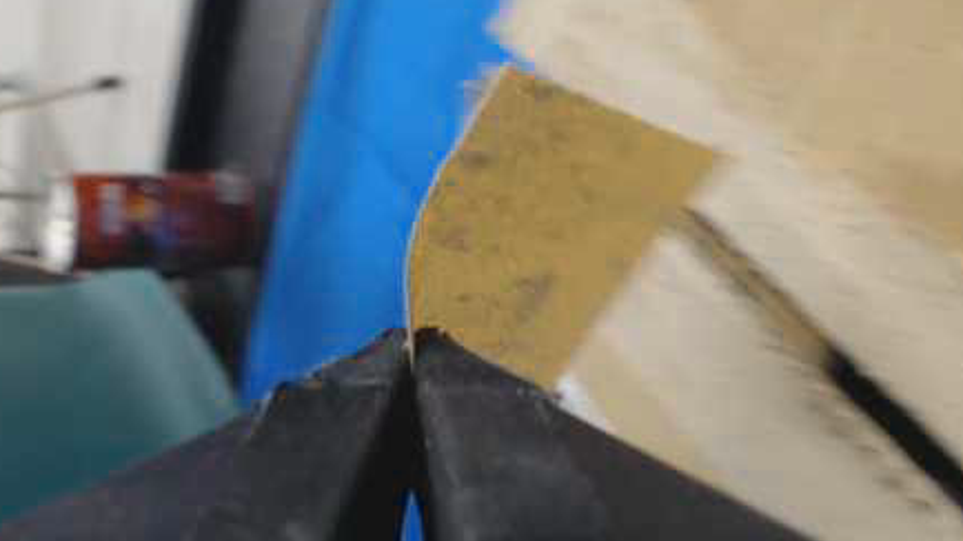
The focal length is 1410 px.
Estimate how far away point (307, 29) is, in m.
0.765
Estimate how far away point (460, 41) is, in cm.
57.4
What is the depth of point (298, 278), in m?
0.783
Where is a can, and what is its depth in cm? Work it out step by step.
Pixel: (169, 222)
Opposite edges: (44, 225), (255, 221)
Size in pixels = √((255 - 44)² + (225 - 221)²) = 211 px
Real size ≈ 12.9 cm
Distance = focal length · real size / size in pixels = 1410 · 12.9 / 211 = 86.2 cm
